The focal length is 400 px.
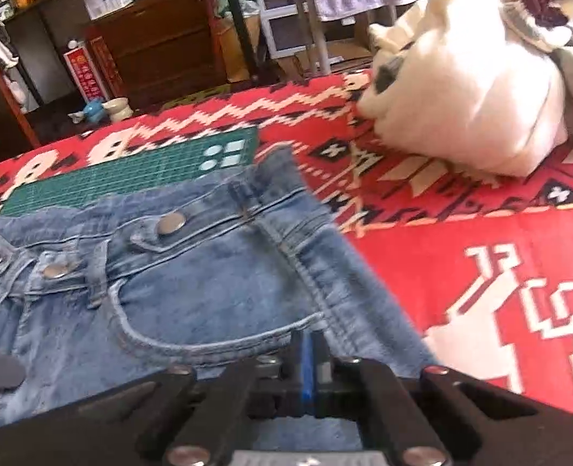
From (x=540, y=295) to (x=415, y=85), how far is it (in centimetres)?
12.8

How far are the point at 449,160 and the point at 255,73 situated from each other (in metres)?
1.433

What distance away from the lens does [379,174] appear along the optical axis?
0.821ft

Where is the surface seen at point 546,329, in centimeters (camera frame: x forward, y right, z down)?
(15.0, 11.7, 4.3)

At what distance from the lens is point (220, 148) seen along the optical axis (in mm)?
316

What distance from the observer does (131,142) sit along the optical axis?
1.252ft

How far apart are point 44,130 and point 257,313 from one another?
7.198 feet

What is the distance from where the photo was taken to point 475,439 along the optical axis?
56mm

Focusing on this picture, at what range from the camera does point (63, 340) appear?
196mm

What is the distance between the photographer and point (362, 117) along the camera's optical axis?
305mm

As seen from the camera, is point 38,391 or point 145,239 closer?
point 38,391

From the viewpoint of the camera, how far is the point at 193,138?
0.350 meters

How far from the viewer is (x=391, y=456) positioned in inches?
2.12

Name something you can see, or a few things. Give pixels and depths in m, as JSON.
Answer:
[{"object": "blanket", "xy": [564, 294], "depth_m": 0.158}, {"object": "green cutting mat", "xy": [132, 170], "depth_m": 0.332}]

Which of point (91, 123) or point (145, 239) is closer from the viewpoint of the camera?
point (145, 239)

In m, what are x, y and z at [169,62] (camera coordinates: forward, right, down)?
(1.605, -0.522, -0.748)

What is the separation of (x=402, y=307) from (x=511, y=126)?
12.1cm

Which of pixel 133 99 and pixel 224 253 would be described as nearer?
pixel 224 253
